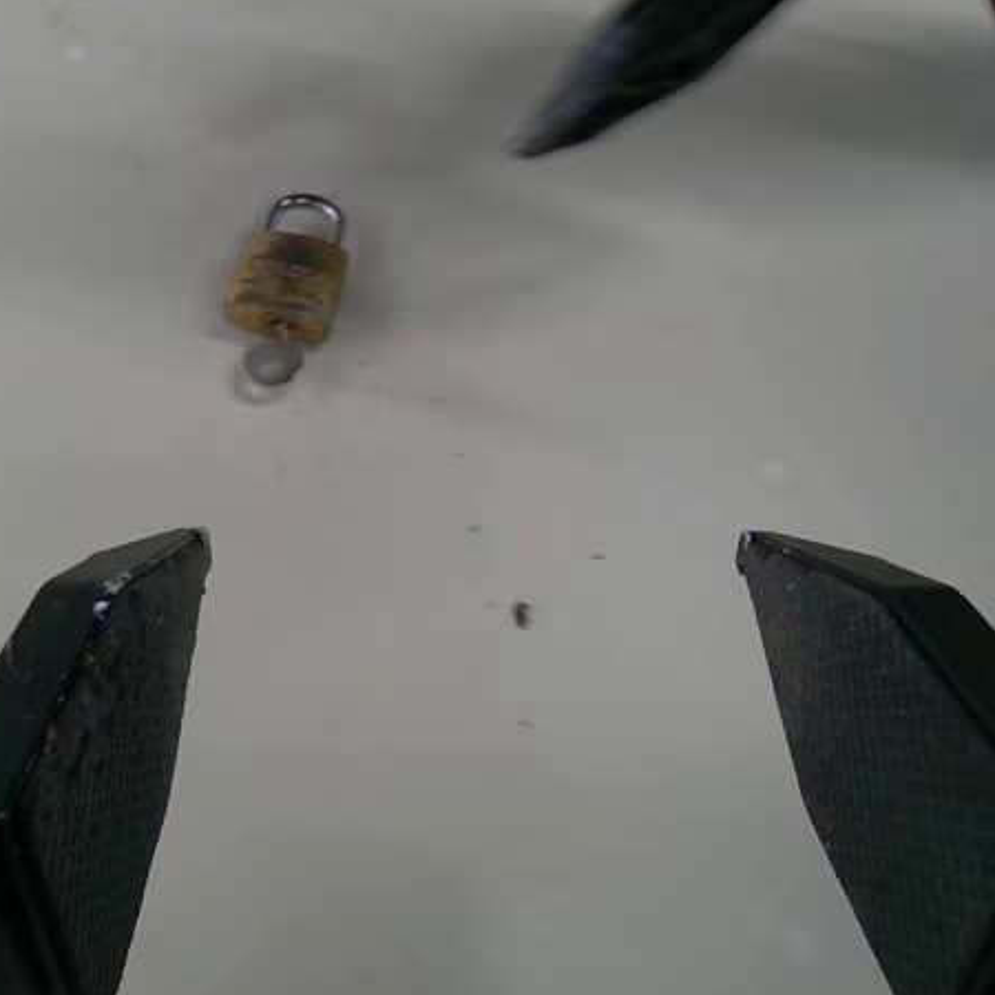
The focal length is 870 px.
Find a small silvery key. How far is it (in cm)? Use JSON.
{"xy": [270, 363], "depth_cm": 17.8}
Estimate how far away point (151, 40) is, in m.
0.220
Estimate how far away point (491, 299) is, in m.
0.194
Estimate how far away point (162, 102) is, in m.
0.209
